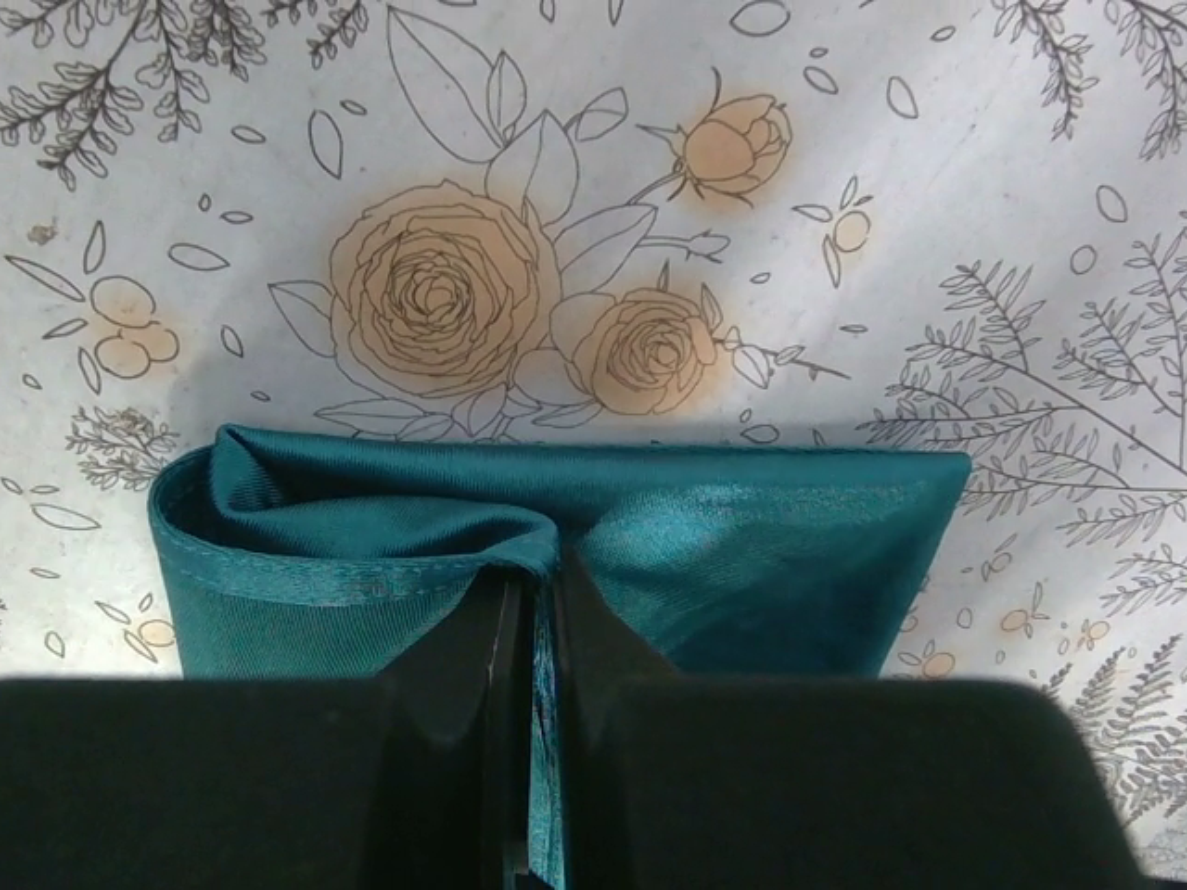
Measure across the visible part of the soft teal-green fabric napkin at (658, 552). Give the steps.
Real span ≈ 16.1 cm
Endpoints: (158, 552), (933, 552)
Apparent span = 933 - 158 = 775 px
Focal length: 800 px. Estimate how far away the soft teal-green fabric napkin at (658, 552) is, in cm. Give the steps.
Depth = focal length · real span / apparent span = 800 · 16.1 / 775 = 16.6 cm
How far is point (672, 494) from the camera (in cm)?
16.2
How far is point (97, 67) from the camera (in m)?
0.111
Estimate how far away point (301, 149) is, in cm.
12.2
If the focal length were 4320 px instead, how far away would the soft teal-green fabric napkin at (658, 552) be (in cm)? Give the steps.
Depth = focal length · real span / apparent span = 4320 · 16.1 / 775 = 89.7 cm
